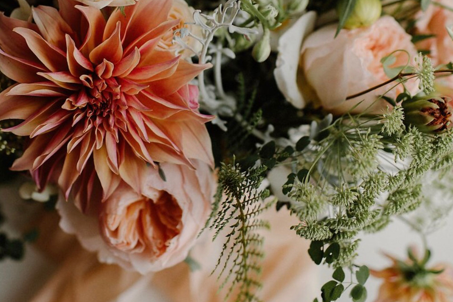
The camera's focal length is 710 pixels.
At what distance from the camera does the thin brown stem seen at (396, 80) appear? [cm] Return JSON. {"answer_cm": 41.4}
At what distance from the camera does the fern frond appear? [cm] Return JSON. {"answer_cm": 44.5}
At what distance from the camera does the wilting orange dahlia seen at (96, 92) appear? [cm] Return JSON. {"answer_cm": 37.7}
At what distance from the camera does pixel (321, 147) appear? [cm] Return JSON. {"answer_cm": 41.7}
